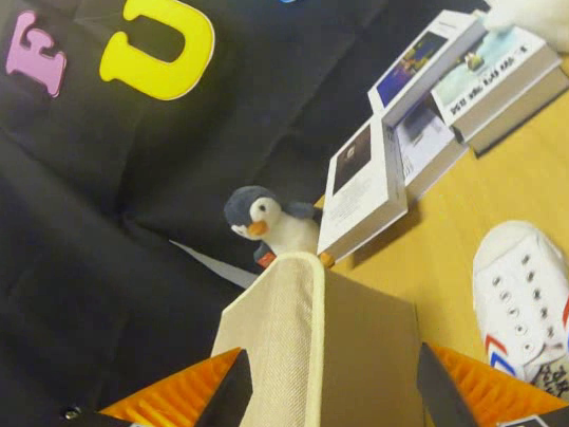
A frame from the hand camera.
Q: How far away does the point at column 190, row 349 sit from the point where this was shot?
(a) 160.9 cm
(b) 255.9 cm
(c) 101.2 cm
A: c
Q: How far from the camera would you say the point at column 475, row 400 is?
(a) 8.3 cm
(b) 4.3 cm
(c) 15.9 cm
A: a
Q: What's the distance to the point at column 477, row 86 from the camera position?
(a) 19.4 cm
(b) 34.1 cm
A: b
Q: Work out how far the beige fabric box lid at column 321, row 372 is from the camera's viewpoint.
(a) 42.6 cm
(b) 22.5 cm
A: b
